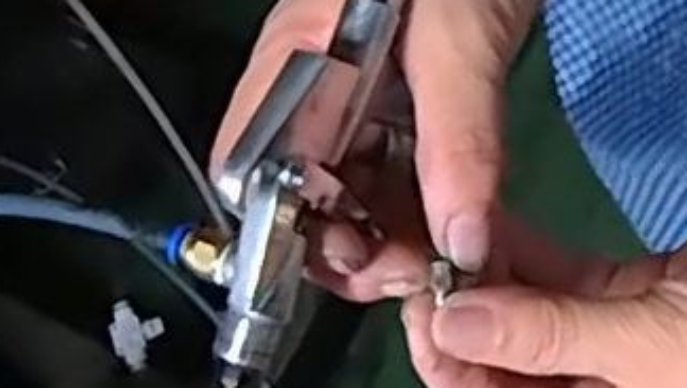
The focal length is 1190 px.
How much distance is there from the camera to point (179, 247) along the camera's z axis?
298 mm

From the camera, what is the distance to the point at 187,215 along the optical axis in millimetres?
1301

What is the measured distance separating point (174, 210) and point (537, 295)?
1.013 meters

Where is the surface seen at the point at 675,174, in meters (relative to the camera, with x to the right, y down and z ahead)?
(0.193, -0.011, 0.684)

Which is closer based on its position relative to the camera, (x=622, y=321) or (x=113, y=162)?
(x=622, y=321)

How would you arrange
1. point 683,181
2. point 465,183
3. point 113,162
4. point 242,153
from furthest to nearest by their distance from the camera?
point 113,162 > point 683,181 > point 465,183 > point 242,153

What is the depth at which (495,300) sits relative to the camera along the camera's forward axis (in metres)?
0.297

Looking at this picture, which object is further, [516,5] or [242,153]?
[516,5]

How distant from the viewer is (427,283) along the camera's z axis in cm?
30.0

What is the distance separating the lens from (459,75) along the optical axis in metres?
0.293

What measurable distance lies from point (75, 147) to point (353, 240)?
1015mm

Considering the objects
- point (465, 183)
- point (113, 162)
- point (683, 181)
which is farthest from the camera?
point (113, 162)

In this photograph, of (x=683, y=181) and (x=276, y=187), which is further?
(x=683, y=181)

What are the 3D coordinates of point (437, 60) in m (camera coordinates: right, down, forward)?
(0.023, -0.033, 0.295)

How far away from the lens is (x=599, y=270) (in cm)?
34.7

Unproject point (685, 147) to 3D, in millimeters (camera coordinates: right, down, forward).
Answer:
(197, -27, 677)

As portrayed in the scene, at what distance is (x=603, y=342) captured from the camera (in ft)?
0.954

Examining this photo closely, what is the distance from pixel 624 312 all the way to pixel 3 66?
47.78 inches

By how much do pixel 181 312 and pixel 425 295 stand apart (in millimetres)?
959

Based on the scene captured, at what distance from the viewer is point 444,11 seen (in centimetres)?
29.4

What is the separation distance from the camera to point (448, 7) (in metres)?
0.294

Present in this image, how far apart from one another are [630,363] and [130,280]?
0.974 meters

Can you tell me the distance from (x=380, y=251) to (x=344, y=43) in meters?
0.053
